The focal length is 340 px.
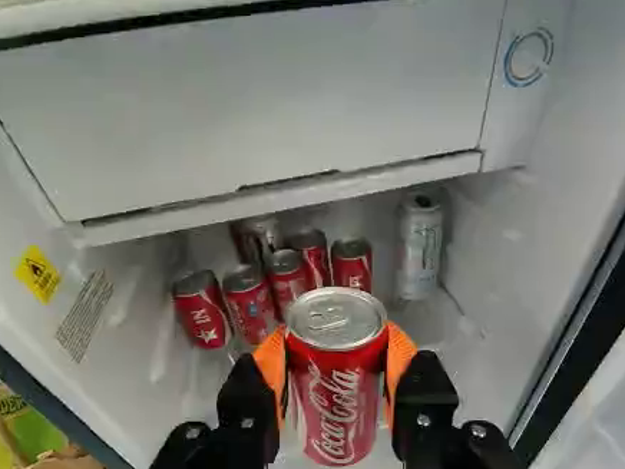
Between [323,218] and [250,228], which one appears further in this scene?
[323,218]

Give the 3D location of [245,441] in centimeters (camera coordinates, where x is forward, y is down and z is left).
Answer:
(11.2, 7.2, 2.3)

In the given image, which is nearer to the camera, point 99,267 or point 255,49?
point 255,49

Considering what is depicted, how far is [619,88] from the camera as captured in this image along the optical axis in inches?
8.86

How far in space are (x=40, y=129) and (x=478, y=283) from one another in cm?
44.4

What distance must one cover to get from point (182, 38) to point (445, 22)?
16.6cm

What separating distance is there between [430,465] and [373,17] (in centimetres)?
24.7

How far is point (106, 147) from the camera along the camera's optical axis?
242 mm

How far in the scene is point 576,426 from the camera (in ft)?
0.801

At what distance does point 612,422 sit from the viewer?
213mm

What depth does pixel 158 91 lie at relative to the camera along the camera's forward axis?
0.230m

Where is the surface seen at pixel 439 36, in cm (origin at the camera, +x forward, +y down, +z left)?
(24.5, -13.2, -8.6)

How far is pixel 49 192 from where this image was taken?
0.250 m

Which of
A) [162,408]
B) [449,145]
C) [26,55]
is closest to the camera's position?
[26,55]

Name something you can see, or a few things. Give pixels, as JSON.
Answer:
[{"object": "red can", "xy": [337, 389]}]

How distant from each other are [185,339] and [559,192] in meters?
0.447

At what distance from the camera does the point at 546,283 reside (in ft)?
1.014

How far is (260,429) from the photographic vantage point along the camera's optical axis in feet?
0.382
